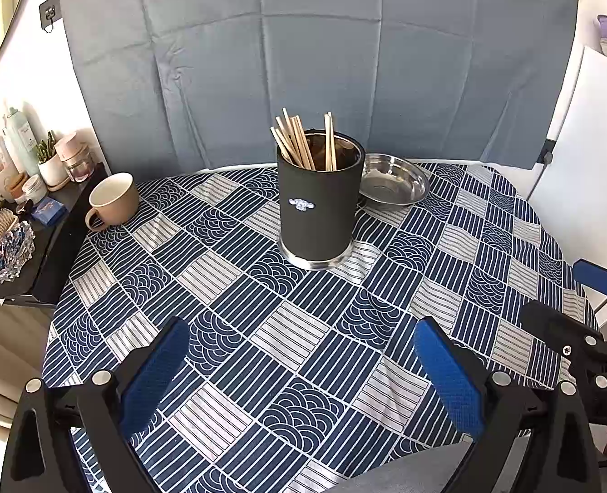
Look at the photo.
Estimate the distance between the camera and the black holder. 12.9 inches.
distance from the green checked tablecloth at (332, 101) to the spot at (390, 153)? Not in view.
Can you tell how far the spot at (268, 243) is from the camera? 17.2 inches.
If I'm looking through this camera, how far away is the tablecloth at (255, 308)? 14.2 inches.
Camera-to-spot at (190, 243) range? 17.0 inches.
